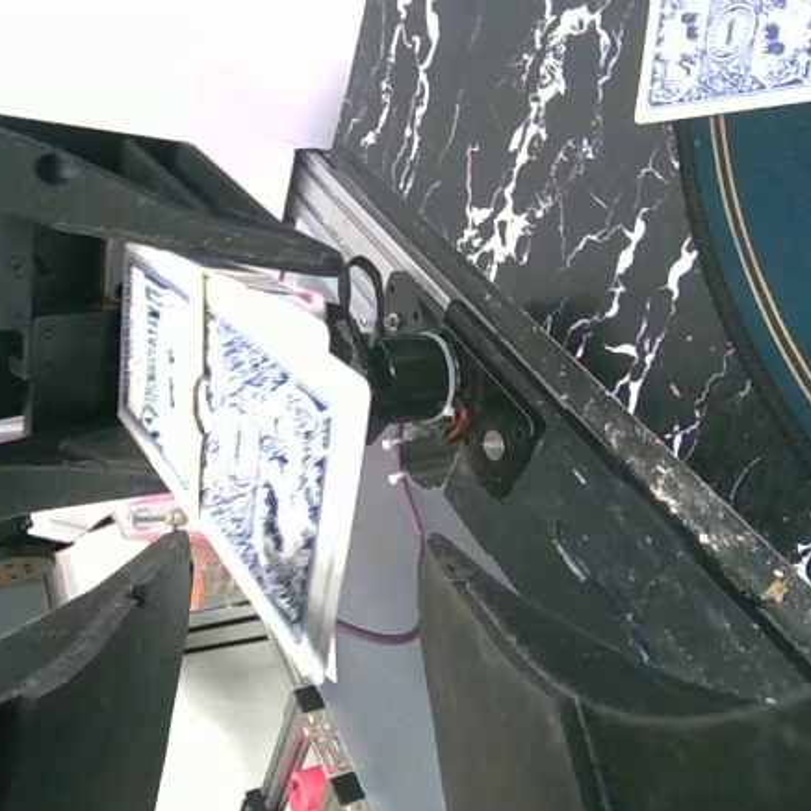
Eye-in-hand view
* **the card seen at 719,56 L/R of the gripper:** Right.
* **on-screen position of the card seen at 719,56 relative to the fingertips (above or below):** Above.
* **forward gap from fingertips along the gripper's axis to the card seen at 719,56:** 25 cm.
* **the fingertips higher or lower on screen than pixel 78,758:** Higher.
